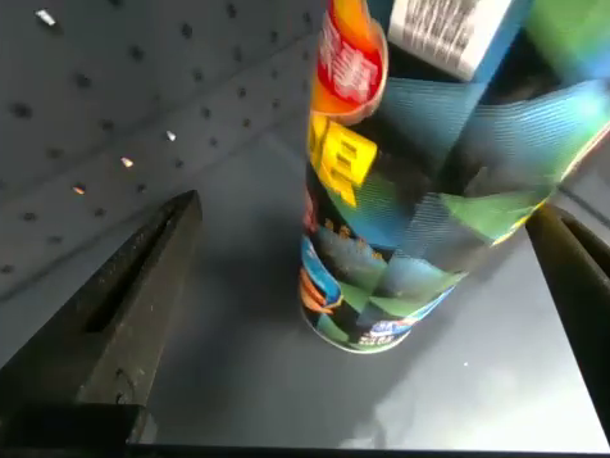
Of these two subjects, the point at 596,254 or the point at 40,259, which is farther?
the point at 40,259

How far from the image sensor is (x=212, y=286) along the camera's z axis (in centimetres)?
22.2

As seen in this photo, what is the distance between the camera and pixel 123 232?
0.772 feet

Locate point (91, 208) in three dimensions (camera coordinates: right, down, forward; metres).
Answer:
(-0.106, -0.010, 0.215)

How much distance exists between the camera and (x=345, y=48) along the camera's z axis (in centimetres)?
8.3

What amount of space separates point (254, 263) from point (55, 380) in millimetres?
162

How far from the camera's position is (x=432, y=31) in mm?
67

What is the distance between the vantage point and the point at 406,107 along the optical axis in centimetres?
8.1

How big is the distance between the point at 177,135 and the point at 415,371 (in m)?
0.17

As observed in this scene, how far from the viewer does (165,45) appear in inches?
7.11

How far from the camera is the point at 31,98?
0.16 m

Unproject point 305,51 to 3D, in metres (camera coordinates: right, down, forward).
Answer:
(0.001, -0.105, 0.250)

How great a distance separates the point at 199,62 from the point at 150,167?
6.0cm

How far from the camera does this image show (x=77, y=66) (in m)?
0.16

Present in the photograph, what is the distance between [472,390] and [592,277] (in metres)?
0.14

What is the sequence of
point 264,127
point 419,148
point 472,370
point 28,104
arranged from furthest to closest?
1. point 264,127
2. point 472,370
3. point 28,104
4. point 419,148

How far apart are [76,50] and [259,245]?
0.401ft

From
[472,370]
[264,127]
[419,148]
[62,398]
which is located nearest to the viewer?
[62,398]

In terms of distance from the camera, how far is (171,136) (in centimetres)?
22.0

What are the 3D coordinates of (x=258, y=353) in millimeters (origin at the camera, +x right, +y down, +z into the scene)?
(-23, 61, 207)

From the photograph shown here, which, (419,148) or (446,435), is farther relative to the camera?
(446,435)

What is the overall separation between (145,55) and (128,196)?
0.08 meters

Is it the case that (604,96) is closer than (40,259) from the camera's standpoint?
Yes
